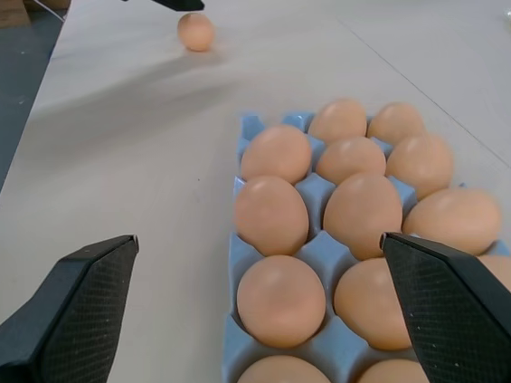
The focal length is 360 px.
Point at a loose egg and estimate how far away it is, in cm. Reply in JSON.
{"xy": [195, 30], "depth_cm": 39.7}
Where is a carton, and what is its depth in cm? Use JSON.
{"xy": [322, 249], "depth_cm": 17.3}
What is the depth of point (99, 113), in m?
0.333
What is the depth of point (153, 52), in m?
0.428
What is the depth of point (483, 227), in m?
0.176
